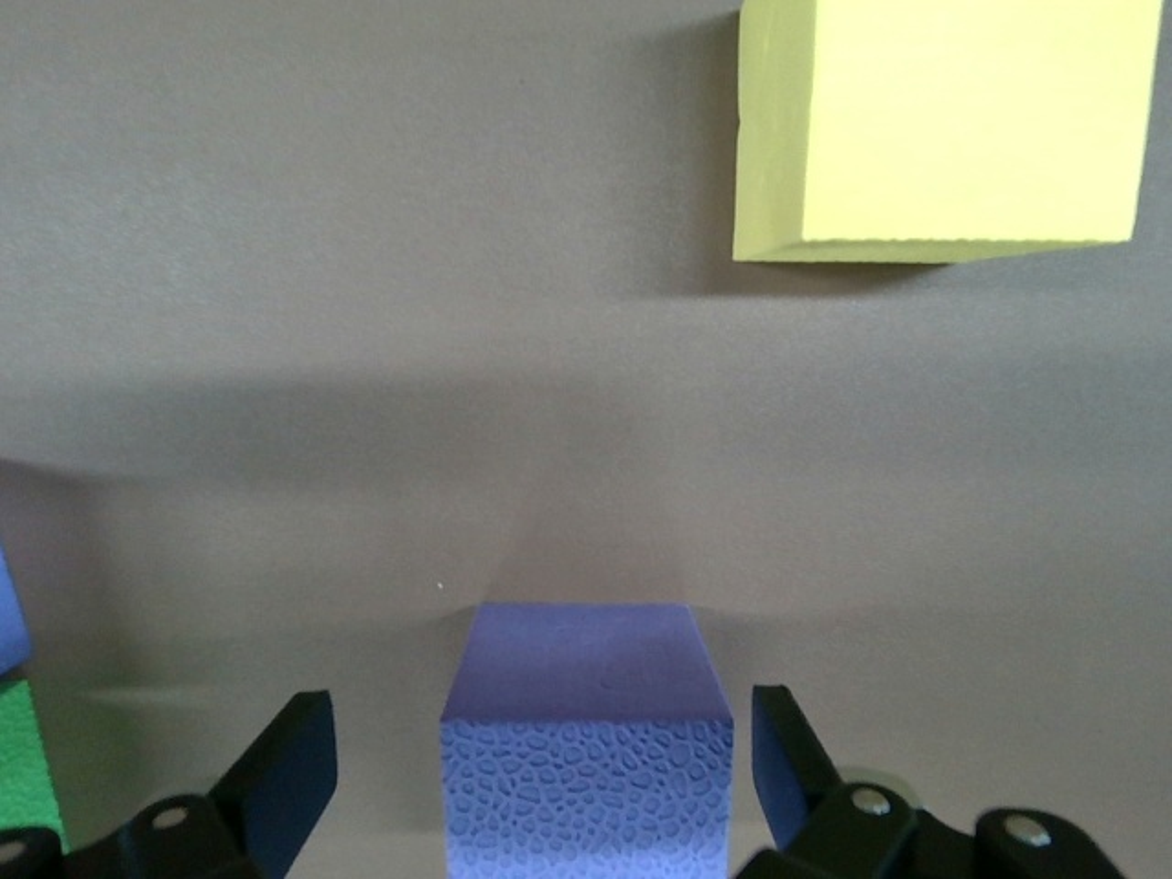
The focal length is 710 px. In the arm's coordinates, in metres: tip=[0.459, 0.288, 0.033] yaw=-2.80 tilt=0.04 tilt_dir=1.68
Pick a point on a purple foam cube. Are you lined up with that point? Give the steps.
Purple foam cube: at (588, 722)
Going straight down, the gripper lands at: (543, 700)
Gap right in the picture ≈ 0.011 m
Gap up in the picture ≈ 0.005 m, ignoring height (the point only appears below the landing spot because of the viewpoint)
Picture right, in the arm's axes = (cos(yaw), sin(yaw)) = (cos(-2.80), sin(-2.80)) = (-0.942, -0.335)
Picture up, in the arm's axes = (-sin(yaw), cos(yaw)) = (0.335, -0.942)
Move = gap right × picture right + gap up × picture up = 0.011 × (-0.942, -0.335) + 0.005 × (0.335, -0.942) = (-0.009, -0.008) m
New position = tip + move = (0.459, 0.288) + (-0.009, -0.008) = (0.450, 0.280) m
Length of the move = √((-0.009)² + (-0.008)²) = 0.012 m
Lined up (within 0.02 m)? 0.012 < 0.02, so yes
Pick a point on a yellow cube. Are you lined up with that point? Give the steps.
Yellow cube: at (918, 129)
Going straight down, the gripper lands at: (543, 700)
Gap right in the picture ≈ 0.070 m
Gap up in the picture ≈ 0.119 m
Picture right, in the arm's axes = (cos(yaw), sin(yaw)) = (cos(-2.80), sin(-2.80)) = (-0.942, -0.335)
Picture up, in the arm's axes = (-sin(yaw), cos(yaw)) = (0.335, -0.942)
Move = gap right × picture right + gap up × picture up = 0.070 × (-0.942, -0.335) + 0.119 × (0.335, -0.942) = (-0.026, -0.136) m
New position = tip + move = (0.459, 0.288) + (-0.026, -0.136) = (0.433, 0.152) m
Length of the move = √((-0.026)² + (-0.136)²) = 0.138 m
Lined up (within 0.02 m)? 0.138 ≥ 0.02, so no
